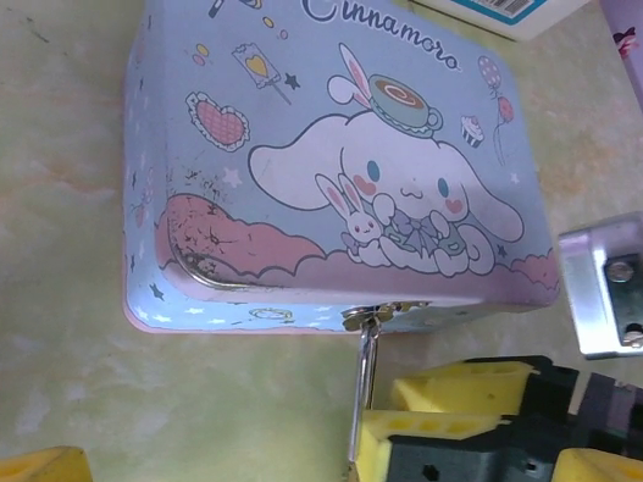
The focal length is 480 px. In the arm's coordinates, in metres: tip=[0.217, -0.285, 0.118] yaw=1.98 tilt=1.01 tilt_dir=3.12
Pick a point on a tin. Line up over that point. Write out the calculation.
Tin: at (327, 158)
Spot straight below the gripper: (167, 456)
Gap right in the picture ≈ 0.018 m
Gap up in the picture ≈ 0.092 m
Picture right, in the arm's axes = (cos(yaw), sin(yaw)) = (cos(1.98), sin(1.98)) = (-0.398, 0.917)
Picture up, in the arm's axes = (-sin(yaw), cos(yaw)) = (-0.917, -0.398)
Move = gap right × picture right + gap up × picture up = 0.018 × (-0.398, 0.917) + 0.092 × (-0.917, -0.398) = (-0.092, -0.020) m
New position = tip + move = (0.217, -0.285) + (-0.092, -0.020) = (0.125, -0.305) m
Distance to move = √((-0.092)² + (-0.020)²) = 0.094 m
Lined up before moving (within 0.02 m)? 0.094 ≥ 0.02, so no
